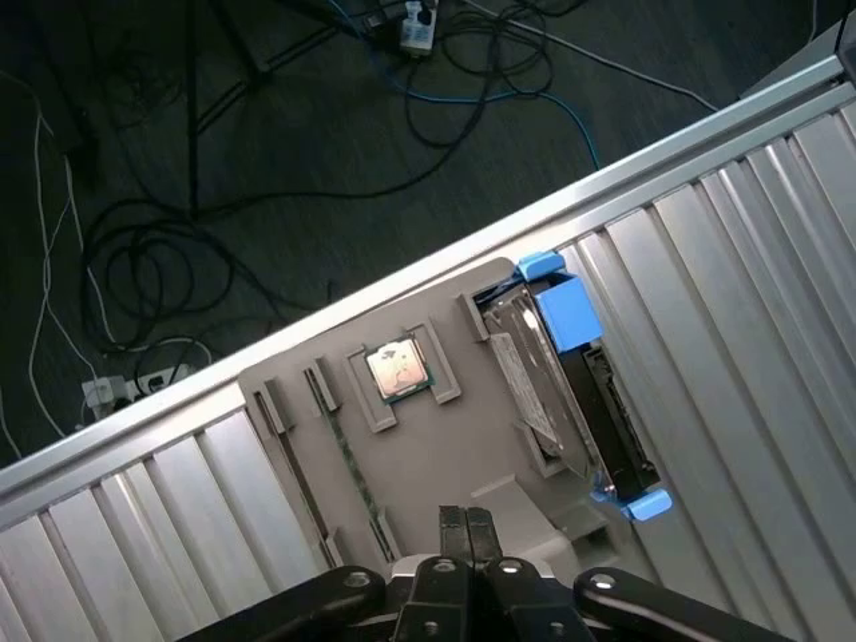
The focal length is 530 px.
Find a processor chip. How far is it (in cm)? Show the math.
Position in the image: (396, 364)
Opposite edges: (388, 343), (409, 393)
Size in pixels = √((409 − 388)² + (393 − 343)²) = 54 px
Real size ≈ 3.6 cm
Distance from the camera = focal length × real size ÷ size in pixels = 530 × 3.6 ÷ 54 = 35.3 cm
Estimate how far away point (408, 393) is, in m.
0.353
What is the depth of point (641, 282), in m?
0.378
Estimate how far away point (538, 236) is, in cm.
38.0
